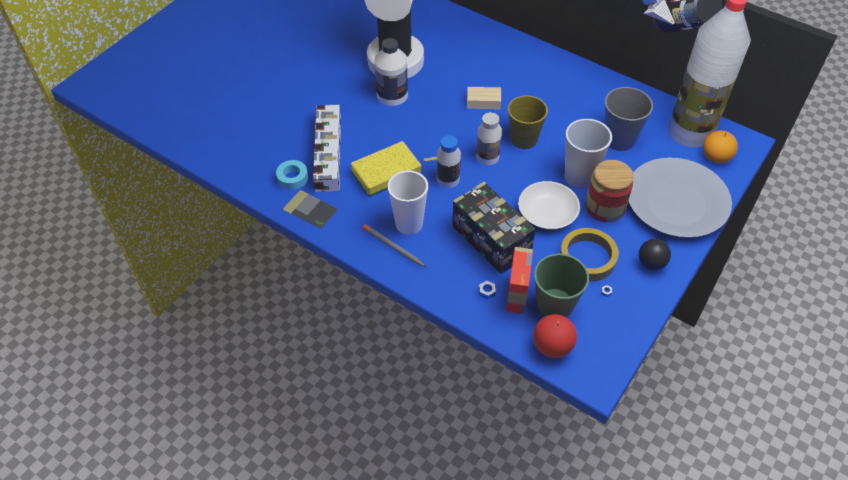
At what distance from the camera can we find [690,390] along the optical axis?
225.2 centimetres

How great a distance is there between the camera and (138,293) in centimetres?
245.2

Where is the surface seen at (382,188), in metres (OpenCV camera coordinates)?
(-0.076, -0.095, 1.532)

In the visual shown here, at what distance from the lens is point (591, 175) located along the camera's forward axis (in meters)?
1.508

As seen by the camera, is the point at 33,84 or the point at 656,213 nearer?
the point at 656,213

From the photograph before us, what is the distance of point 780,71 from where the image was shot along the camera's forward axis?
1.654m

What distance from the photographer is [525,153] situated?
1.595 metres

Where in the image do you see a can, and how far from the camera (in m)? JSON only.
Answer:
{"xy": [688, 14], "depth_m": 1.490}

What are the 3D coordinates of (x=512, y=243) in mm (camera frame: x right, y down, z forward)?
(146, 6, 1375)

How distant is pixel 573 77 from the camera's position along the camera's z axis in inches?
67.77

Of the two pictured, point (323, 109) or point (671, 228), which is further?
point (323, 109)

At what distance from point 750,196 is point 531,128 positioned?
2.215 ft

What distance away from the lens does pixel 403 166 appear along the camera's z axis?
5.053 ft

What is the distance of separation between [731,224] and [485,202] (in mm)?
865

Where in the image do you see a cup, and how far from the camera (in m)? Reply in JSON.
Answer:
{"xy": [585, 160], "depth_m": 1.465}

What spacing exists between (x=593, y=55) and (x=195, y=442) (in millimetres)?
1392

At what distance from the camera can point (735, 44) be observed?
1410 millimetres

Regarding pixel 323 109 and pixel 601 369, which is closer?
pixel 601 369

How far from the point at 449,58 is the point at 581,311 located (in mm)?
661
